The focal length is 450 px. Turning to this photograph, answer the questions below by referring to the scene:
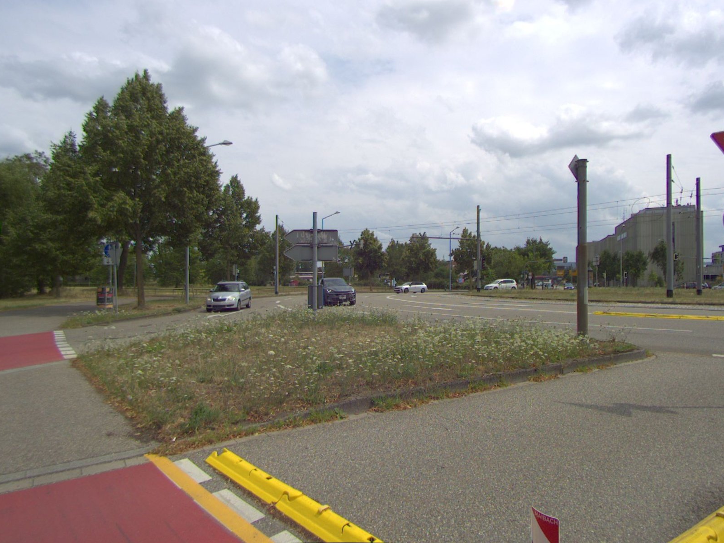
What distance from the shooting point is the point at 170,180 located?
72.3 ft

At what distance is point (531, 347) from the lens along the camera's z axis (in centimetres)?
723

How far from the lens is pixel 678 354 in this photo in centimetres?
856

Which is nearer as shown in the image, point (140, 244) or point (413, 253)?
point (140, 244)

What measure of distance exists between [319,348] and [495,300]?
17670 mm

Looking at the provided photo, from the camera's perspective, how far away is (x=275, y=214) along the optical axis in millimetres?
49427

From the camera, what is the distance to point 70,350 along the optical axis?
9.01 meters

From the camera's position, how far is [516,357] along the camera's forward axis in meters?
6.93

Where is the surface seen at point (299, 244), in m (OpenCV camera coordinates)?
(-2.02, -0.86, 14.37)

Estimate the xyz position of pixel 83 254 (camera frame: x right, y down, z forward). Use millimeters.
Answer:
(-20986, -1248, 32840)

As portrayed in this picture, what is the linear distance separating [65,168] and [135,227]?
417 centimetres

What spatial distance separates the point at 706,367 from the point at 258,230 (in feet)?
130

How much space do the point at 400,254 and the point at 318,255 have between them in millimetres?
59549

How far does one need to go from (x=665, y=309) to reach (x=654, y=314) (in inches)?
95.2

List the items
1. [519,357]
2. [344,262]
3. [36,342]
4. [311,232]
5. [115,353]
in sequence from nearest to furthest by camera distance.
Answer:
[519,357]
[115,353]
[36,342]
[311,232]
[344,262]

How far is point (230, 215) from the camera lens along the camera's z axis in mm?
39498

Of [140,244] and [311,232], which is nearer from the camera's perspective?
[311,232]

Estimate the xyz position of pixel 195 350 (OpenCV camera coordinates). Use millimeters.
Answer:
(-3009, 1360, 7928)

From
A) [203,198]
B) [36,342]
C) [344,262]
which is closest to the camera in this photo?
[36,342]

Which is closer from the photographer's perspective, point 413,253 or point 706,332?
point 706,332

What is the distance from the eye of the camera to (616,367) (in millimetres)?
7195

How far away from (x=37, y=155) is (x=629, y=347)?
5219 centimetres

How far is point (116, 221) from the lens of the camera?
2033 centimetres
